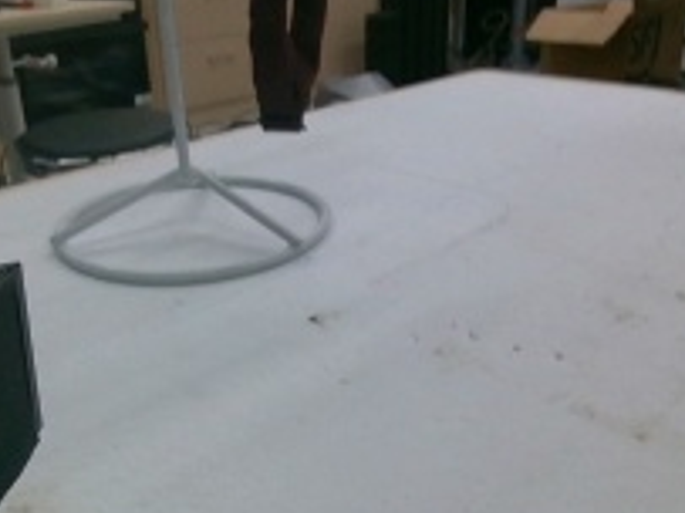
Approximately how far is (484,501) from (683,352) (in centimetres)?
10.9

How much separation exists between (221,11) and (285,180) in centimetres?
279.1

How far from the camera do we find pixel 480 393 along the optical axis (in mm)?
235

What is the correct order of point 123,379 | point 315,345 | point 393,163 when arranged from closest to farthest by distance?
point 123,379 < point 315,345 < point 393,163

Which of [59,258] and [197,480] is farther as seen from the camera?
[59,258]

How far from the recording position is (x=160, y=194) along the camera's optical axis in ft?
1.366

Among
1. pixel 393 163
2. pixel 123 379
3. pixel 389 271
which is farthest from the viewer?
pixel 393 163

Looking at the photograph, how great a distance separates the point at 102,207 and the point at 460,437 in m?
0.251

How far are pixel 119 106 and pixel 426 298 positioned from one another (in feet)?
9.007

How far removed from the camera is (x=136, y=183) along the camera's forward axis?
0.430m

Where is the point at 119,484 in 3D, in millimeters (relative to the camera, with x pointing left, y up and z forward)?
(61, -62, 196)

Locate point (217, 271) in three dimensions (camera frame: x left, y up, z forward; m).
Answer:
(0.054, -0.007, 0.312)

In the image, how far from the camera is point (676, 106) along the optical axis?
0.599 m

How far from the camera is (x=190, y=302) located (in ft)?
0.969

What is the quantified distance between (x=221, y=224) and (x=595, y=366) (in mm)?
200

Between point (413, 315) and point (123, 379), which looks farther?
point (413, 315)

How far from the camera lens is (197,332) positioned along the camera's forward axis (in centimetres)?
27.2

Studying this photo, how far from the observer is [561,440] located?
0.214 meters

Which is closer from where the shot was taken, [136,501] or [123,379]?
[136,501]

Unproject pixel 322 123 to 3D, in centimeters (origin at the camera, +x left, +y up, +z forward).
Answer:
(1.6, 10.2, 56.2)

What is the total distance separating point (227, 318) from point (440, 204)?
160 millimetres

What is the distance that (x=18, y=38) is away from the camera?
7.949 ft

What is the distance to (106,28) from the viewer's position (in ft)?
8.770
